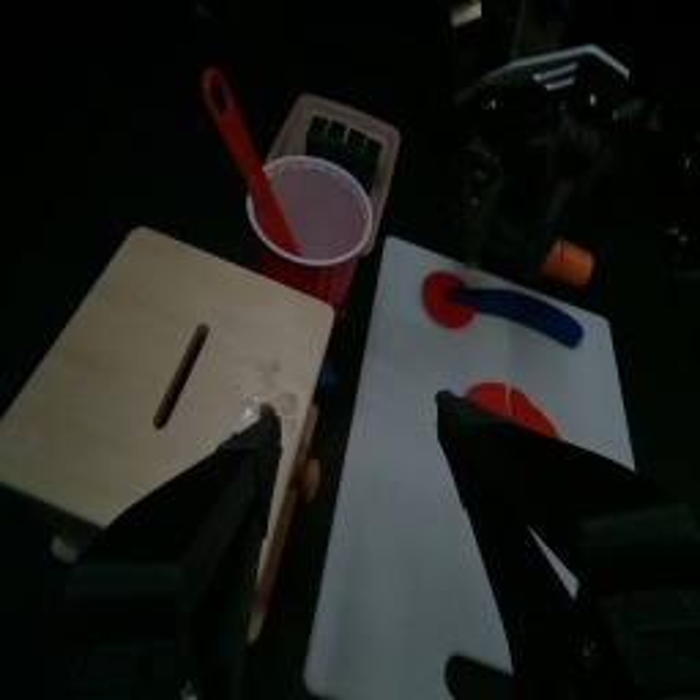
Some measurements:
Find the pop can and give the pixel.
not in frame
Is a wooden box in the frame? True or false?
true
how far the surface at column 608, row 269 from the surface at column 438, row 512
approx. 14.4 inches
